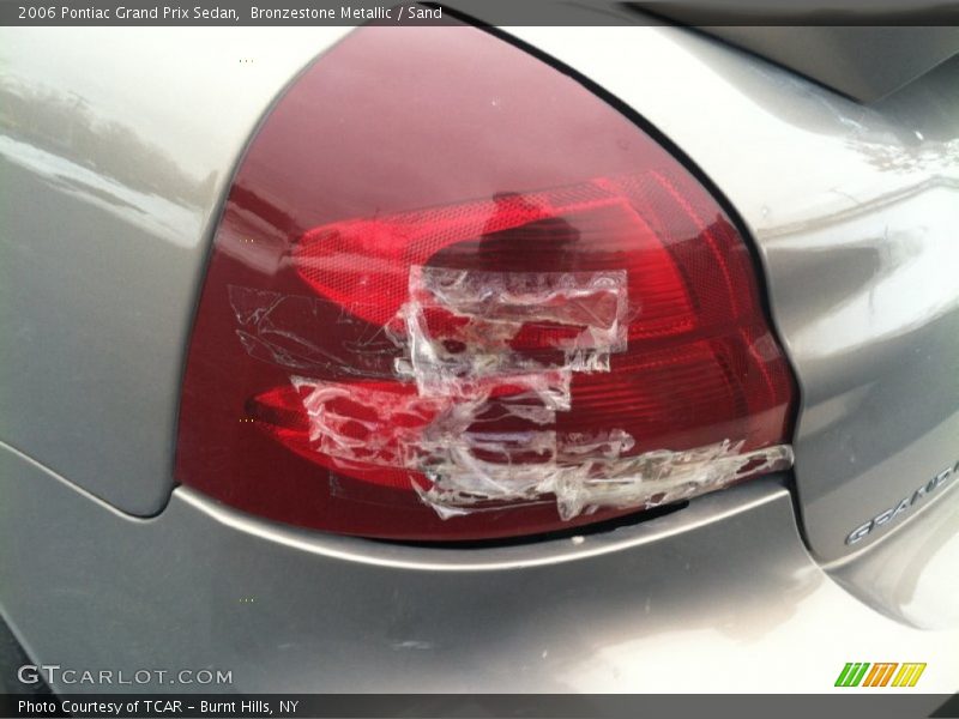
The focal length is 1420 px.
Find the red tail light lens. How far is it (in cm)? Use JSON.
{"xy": [469, 309], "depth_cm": 91.5}
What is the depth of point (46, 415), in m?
1.07
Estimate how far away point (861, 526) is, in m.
1.06
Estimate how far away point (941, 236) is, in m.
1.05
